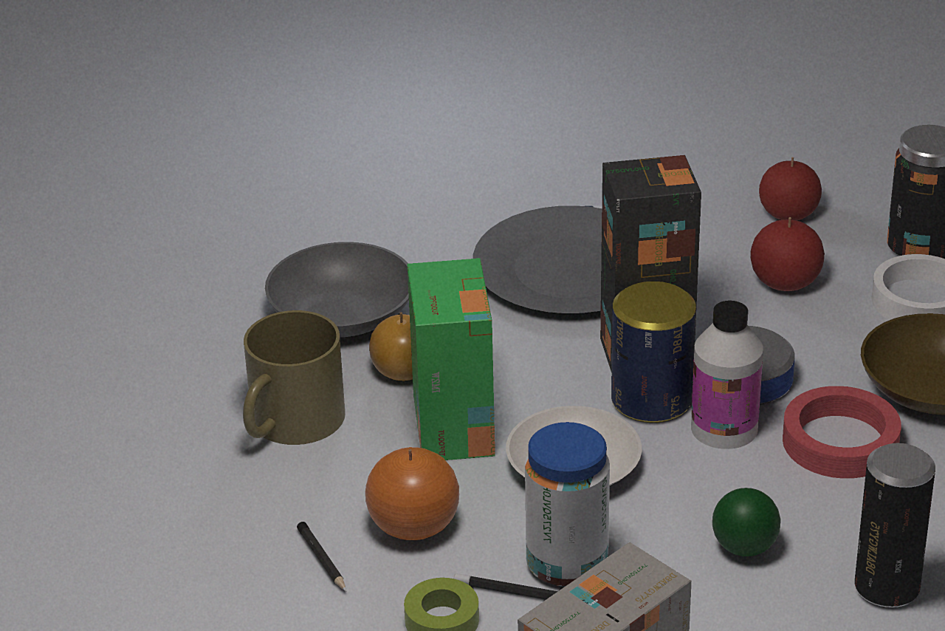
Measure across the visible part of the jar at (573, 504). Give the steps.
True size: about 6.7 cm
Edges: (526, 504), (608, 504)
Size in the image = 608 - 526 = 82 px
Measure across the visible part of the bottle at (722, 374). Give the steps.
True size: about 5.9 cm
Edges: (693, 373), (761, 376)
Size in the image = sqrt((761 - 693)^2 + (376 - 373)^2) = 68 px
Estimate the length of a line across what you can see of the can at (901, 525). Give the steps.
True size: about 5.2 cm
Edges: (861, 521), (927, 529)
Size in the image = sqrt((927 - 861)^2 + (529 - 521)^2) = 66 px
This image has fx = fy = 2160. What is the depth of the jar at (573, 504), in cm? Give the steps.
Depth = focal length * true size / size in the image = 2160 * 6.7 / 82 = 176.5 cm
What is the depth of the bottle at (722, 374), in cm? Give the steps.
Depth = focal length * true size / size in the image = 2160 * 5.9 / 68 = 187.4 cm
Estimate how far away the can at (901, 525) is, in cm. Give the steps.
Depth = focal length * true size / size in the image = 2160 * 5.2 / 66 = 170.2 cm
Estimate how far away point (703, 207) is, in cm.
225.0
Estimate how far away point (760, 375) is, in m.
1.899
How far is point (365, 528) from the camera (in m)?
1.844
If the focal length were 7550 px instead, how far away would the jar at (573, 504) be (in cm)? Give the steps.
Depth = focal length * true size / size in the image = 7550 * 6.7 / 82 = 616.9 cm
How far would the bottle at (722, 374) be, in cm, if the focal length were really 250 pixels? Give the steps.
Depth = focal length * true size / size in the image = 250 * 5.9 / 68 = 21.7 cm
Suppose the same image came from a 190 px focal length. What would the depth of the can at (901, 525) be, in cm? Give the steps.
Depth = focal length * true size / size in the image = 190 * 5.2 / 66 = 15.0 cm
